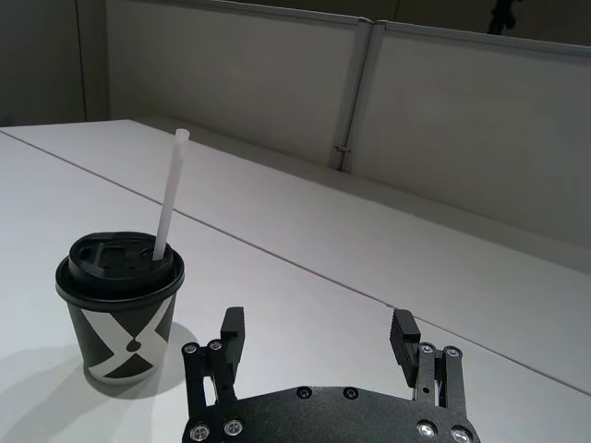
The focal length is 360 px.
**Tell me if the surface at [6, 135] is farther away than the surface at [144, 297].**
Yes

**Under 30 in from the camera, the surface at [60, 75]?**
No

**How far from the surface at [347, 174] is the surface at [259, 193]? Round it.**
Close to 11 in.

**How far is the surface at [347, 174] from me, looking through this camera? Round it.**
34 in.

